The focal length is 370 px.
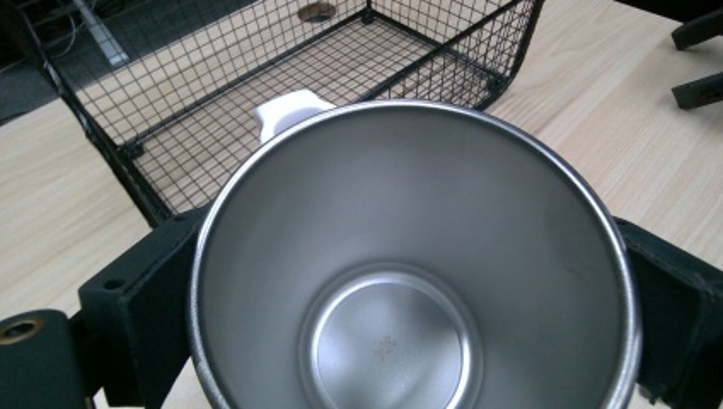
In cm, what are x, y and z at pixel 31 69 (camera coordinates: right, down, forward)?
(-136.4, -56.2, 151.9)

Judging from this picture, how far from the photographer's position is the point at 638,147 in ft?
1.03

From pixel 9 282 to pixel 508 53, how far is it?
0.47m

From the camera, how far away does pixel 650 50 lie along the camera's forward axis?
15.22 inches

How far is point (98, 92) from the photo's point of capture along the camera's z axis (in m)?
0.39

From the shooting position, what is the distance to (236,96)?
1.225ft

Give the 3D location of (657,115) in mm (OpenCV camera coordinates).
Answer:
(269, -82, 334)

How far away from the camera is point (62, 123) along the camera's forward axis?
36.5 cm

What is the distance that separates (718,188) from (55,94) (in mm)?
1892

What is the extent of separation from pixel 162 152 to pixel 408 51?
0.879ft

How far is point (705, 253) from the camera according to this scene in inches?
10.09

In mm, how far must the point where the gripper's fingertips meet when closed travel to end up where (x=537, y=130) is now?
273

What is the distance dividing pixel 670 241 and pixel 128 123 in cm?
45.6

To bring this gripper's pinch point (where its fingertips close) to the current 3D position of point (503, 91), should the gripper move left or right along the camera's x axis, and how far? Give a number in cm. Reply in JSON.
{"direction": "right", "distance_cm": 12.5}

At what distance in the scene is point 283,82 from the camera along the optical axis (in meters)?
0.38

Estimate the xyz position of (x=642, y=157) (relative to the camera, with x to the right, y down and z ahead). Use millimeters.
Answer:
(234, -40, 307)

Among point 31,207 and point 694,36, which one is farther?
point 694,36

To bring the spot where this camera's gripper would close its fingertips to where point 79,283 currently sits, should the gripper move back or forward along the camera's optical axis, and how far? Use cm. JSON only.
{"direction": "forward", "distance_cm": 15.3}

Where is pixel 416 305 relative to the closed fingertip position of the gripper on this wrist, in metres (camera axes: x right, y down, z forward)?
(0.007, 0.022, -0.005)

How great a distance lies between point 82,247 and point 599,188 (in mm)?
406

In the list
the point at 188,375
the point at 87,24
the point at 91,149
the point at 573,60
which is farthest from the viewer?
the point at 87,24

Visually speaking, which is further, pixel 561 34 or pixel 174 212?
pixel 561 34

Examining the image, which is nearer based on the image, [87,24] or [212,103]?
[212,103]

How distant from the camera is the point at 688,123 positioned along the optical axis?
326mm

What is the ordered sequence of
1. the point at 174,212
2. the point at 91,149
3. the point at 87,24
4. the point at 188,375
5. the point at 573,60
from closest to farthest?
the point at 188,375
the point at 174,212
the point at 91,149
the point at 573,60
the point at 87,24

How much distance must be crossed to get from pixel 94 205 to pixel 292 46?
0.843ft

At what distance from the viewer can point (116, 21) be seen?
163.1 centimetres
